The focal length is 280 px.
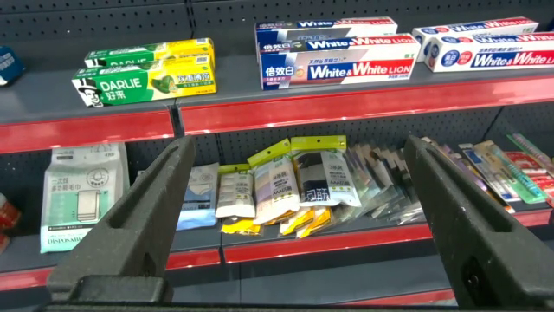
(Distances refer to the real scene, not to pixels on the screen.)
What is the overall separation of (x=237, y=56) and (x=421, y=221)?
0.567m

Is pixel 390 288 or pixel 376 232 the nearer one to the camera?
pixel 376 232

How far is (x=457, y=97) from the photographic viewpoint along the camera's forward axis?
432mm

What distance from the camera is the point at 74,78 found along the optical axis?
37.8cm

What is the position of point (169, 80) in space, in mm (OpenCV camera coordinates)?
(-147, -105, 394)

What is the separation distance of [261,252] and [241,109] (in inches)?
16.39

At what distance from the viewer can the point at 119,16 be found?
1.873 ft

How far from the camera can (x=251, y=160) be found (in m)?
0.795

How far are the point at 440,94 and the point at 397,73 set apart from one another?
74 millimetres

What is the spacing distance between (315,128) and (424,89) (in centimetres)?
40.0

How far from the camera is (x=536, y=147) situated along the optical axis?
0.909 m

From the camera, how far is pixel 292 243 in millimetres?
683

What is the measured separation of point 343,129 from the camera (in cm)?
82.0

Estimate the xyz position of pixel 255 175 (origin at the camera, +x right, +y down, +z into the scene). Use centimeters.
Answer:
(-5.2, 5.3, 77.6)

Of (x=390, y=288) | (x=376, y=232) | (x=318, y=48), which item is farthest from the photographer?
(x=390, y=288)

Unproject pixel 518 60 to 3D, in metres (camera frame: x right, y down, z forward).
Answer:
(0.381, -0.150, 0.443)

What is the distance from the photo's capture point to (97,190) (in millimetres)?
696

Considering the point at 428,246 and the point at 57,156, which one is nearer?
the point at 57,156

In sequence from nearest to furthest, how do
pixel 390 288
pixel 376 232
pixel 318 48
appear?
pixel 318 48
pixel 376 232
pixel 390 288

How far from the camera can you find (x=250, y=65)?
0.480 m

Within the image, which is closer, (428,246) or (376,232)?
(376,232)

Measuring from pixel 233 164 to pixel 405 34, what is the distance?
1.801ft

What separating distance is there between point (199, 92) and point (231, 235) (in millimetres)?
412
